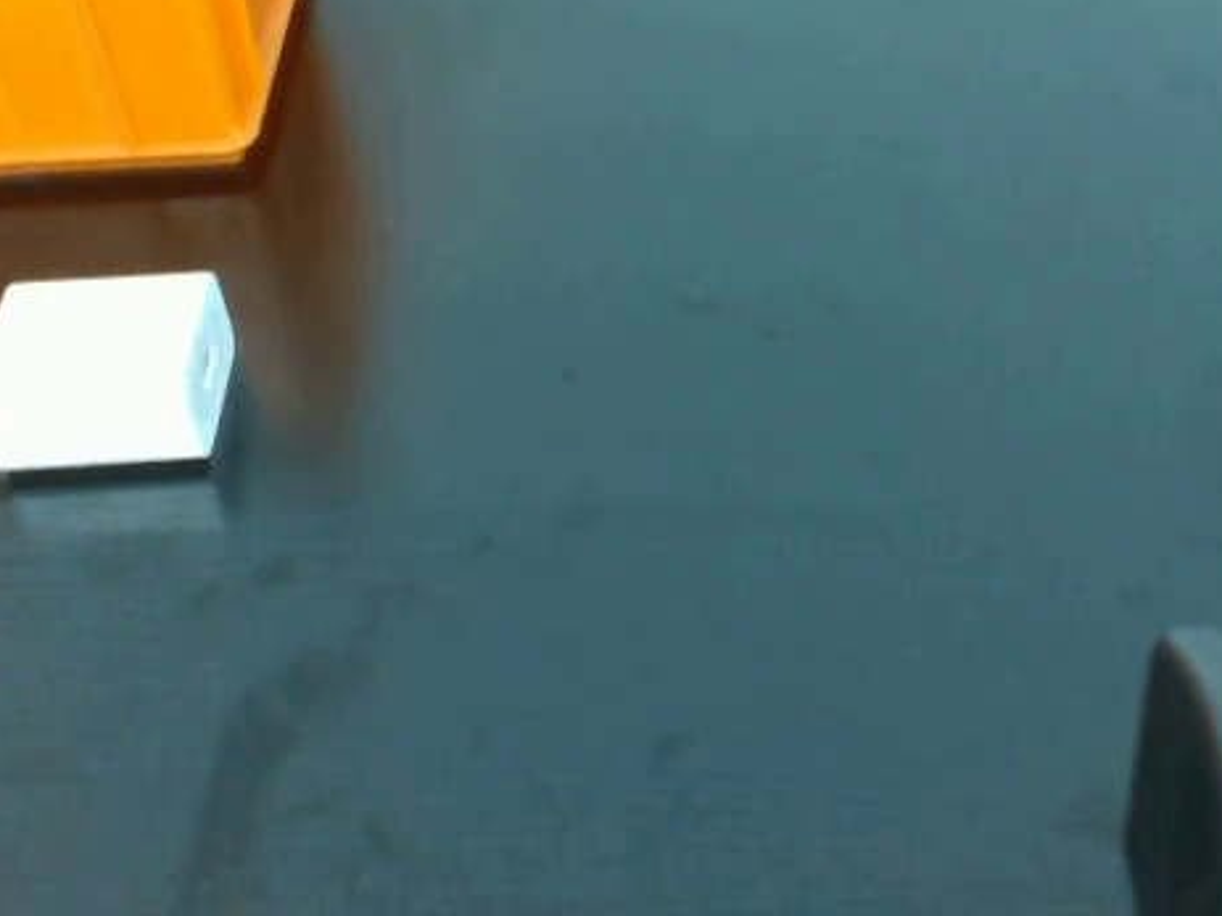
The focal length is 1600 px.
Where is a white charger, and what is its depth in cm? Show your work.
Position in the image: (98, 376)
Edges: (93, 278), (105, 465)
Size in the image = sqrt((105 - 93)^2 + (465 - 278)^2) = 187 px
Physical size: about 5.0 cm
Depth = focal length * physical size / size in the image = 1600 * 5.0 / 187 = 42.8 cm
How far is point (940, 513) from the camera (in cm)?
39.2
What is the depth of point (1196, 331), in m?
0.438
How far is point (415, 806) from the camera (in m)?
0.336
